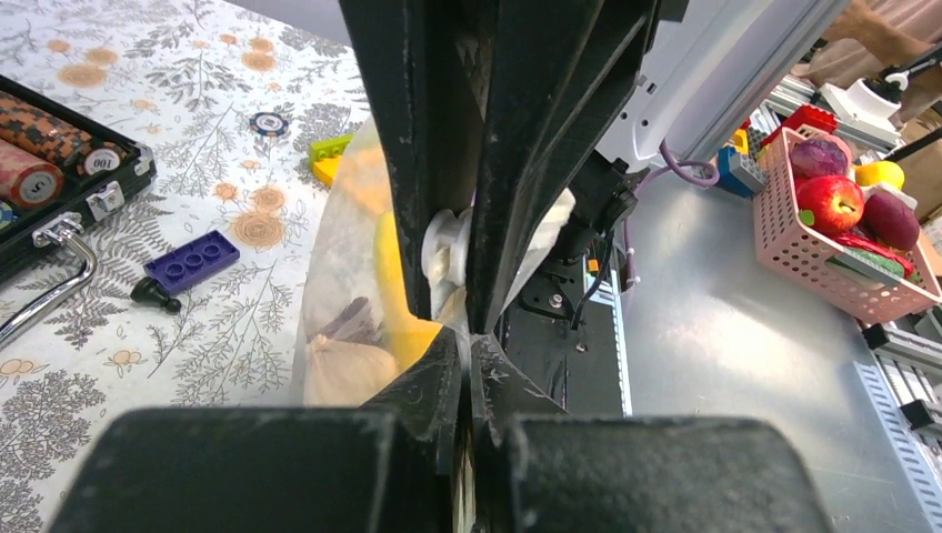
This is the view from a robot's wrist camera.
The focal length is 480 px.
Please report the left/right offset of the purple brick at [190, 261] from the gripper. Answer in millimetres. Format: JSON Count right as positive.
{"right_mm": -232}

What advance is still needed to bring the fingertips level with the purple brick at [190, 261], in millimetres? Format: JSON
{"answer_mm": 177}

